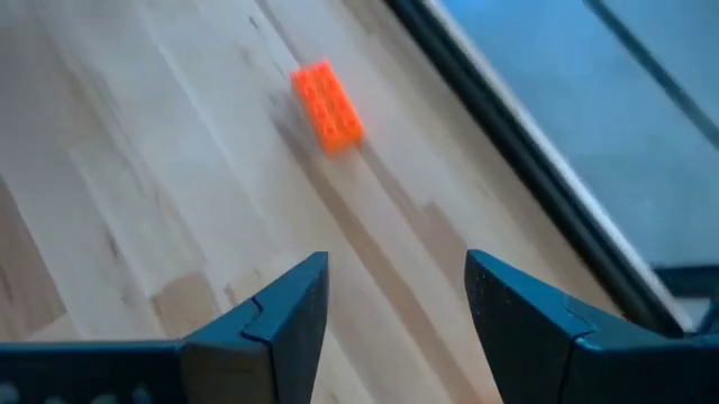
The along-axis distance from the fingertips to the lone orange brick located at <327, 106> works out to 7.0 in.
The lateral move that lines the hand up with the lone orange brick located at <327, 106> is 1.6 in left.
